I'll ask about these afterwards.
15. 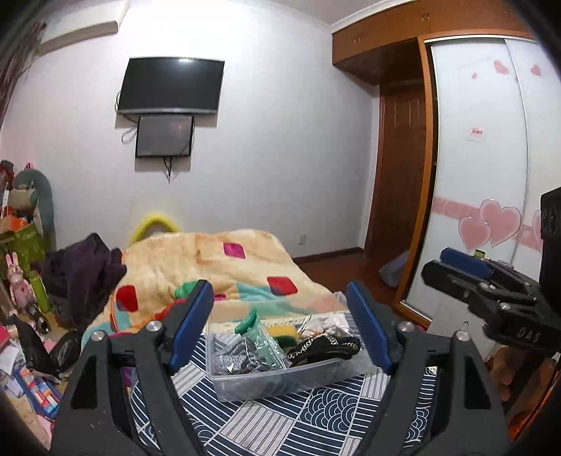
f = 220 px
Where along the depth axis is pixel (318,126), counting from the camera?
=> about 1763mm
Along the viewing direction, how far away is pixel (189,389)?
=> about 218mm
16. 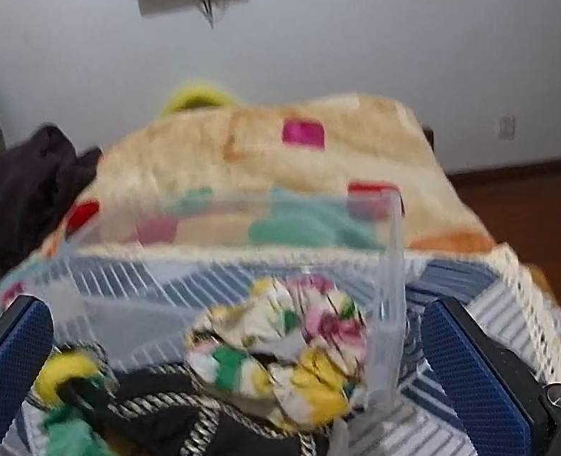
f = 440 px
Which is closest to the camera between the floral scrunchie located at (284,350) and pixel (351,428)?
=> the floral scrunchie located at (284,350)
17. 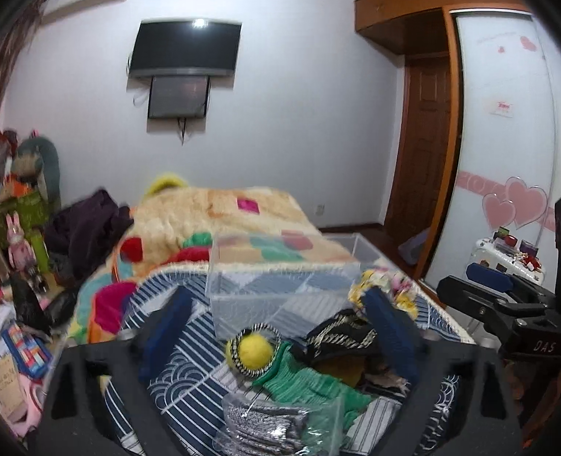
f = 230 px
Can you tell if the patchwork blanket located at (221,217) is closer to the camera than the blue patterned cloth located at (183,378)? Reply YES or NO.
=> NO
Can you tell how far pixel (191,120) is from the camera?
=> about 1288mm
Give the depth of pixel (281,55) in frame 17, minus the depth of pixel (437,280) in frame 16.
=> 967mm
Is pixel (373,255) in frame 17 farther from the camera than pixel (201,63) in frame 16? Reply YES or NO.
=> NO
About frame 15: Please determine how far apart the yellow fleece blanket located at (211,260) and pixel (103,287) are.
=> about 406mm
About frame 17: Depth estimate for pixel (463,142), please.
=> about 917mm
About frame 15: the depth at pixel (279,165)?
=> about 1693mm
